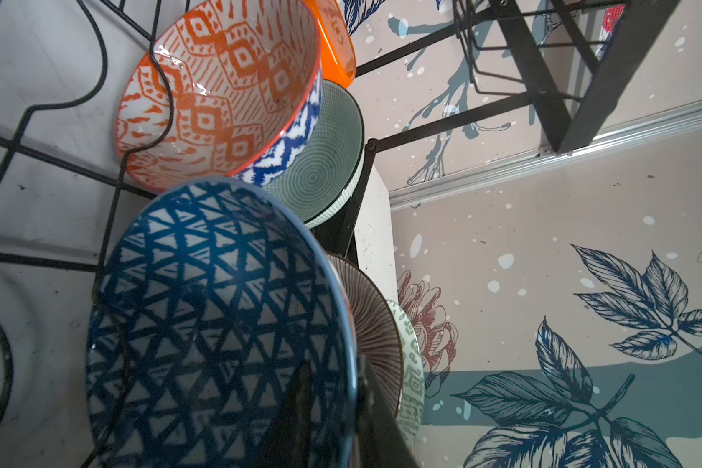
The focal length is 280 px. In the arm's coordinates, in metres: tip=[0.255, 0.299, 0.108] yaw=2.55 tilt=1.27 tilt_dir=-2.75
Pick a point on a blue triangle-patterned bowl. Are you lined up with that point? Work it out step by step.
Blue triangle-patterned bowl: pixel (211, 314)
Where the gripper would land if lowered straight down: (212, 371)
Gap right in the image ~ -0.005 m
Gap up in the image ~ 0.021 m
Image right, in the arm's axes = (cos(yaw), sin(yaw)) = (cos(2.55), sin(2.55)) = (-0.830, 0.558)
Image up, in the arm's axes = (-sin(yaw), cos(yaw)) = (-0.558, -0.830)
Move = gap right * image right + gap up * image up = -0.005 * (-0.830, 0.558) + 0.021 * (-0.558, -0.830) = (-0.008, -0.020) m
Goal = tip + move = (0.255, 0.299) + (-0.008, -0.020) = (0.247, 0.279) m
Length of the move = sqrt((-0.008)**2 + (-0.020)**2) = 0.022 m
Lined up (within 0.02 m)? 0.022 >= 0.02, so no
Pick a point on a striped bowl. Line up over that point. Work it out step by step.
Striped bowl: pixel (371, 327)
Where the gripper would land if lowered straight down: (212, 371)
Gap right in the image ~ 0.062 m
Gap up in the image ~ 0.019 m
Image right, in the arm's axes = (cos(yaw), sin(yaw)) = (cos(2.55), sin(2.55)) = (-0.830, 0.558)
Image up, in the arm's axes = (-sin(yaw), cos(yaw)) = (-0.558, -0.830)
Move = gap right * image right + gap up * image up = 0.062 * (-0.830, 0.558) + 0.019 * (-0.558, -0.830) = (-0.062, 0.019) m
Goal = tip + move = (0.255, 0.299) + (-0.062, 0.019) = (0.193, 0.318) m
Length of the move = sqrt((-0.062)**2 + 0.019**2) = 0.065 m
Lined up to begin with (within 0.02 m)? 0.065 >= 0.02, so no
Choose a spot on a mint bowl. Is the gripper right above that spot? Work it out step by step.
Mint bowl: pixel (320, 170)
Where the gripper would land if lowered straight down: (212, 371)
Gap right in the image ~ 0.040 m
Gap up in the image ~ 0.109 m
Image right, in the arm's axes = (cos(yaw), sin(yaw)) = (cos(2.55), sin(2.55)) = (-0.830, 0.558)
Image up, in the arm's axes = (-sin(yaw), cos(yaw)) = (-0.558, -0.830)
Move = gap right * image right + gap up * image up = 0.040 * (-0.830, 0.558) + 0.109 * (-0.558, -0.830) = (-0.094, -0.068) m
Goal = tip + move = (0.255, 0.299) + (-0.094, -0.068) = (0.161, 0.231) m
Length of the move = sqrt((-0.094)**2 + (-0.068)**2) = 0.116 m
Lined up (within 0.02 m)? 0.116 >= 0.02, so no
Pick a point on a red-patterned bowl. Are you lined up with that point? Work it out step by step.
Red-patterned bowl: pixel (220, 84)
Where the gripper would land if lowered straight down: (212, 371)
Gap right in the image ~ -0.012 m, ignoring height (the point only appears right of the landing spot because of the viewpoint)
Gap up in the image ~ 0.159 m
Image right, in the arm's axes = (cos(yaw), sin(yaw)) = (cos(2.55), sin(2.55)) = (-0.830, 0.558)
Image up, in the arm's axes = (-sin(yaw), cos(yaw)) = (-0.558, -0.830)
Move = gap right * image right + gap up * image up = -0.012 * (-0.830, 0.558) + 0.159 * (-0.558, -0.830) = (-0.079, -0.139) m
Goal = tip + move = (0.255, 0.299) + (-0.079, -0.139) = (0.176, 0.160) m
Length of the move = sqrt((-0.079)**2 + (-0.139)**2) = 0.160 m
Lined up (within 0.02 m)? 0.160 >= 0.02, so no
